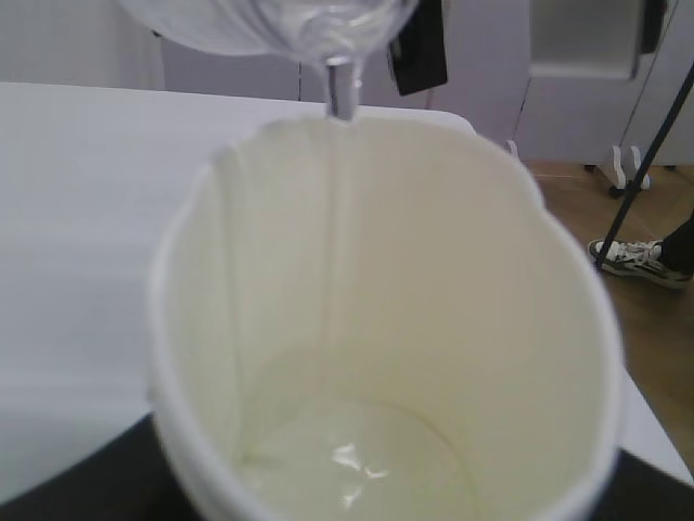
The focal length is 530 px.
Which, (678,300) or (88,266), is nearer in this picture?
(88,266)

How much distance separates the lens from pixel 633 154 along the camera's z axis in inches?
80.00

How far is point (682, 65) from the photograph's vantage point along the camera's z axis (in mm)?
1882

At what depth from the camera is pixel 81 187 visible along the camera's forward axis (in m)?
0.330

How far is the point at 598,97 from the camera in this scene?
1.903 metres

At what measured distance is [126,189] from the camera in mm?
333

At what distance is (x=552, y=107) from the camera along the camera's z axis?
6.217 feet

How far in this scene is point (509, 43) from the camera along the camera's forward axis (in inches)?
68.03

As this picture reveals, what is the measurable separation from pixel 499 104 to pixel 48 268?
1784 mm

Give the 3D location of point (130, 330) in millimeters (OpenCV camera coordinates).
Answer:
(-95, 38, 235)

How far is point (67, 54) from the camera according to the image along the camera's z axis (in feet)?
3.269

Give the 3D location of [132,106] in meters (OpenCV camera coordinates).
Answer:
(-0.176, -0.112, 0.441)

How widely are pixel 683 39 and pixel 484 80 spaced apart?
708 millimetres

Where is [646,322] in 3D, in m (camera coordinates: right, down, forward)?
(0.764, 0.204, 1.372)

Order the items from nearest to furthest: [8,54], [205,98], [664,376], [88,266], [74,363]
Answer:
1. [74,363]
2. [88,266]
3. [205,98]
4. [8,54]
5. [664,376]

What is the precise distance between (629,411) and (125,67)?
1.277m

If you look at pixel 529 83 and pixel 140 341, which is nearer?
pixel 140 341

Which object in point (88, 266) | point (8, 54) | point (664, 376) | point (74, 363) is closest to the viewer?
point (74, 363)

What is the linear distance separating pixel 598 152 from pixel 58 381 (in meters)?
2.154

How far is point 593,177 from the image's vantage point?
2.078 meters

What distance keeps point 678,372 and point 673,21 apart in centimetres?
121.9

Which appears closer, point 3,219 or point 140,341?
point 140,341

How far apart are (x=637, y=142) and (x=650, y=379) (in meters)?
1.154
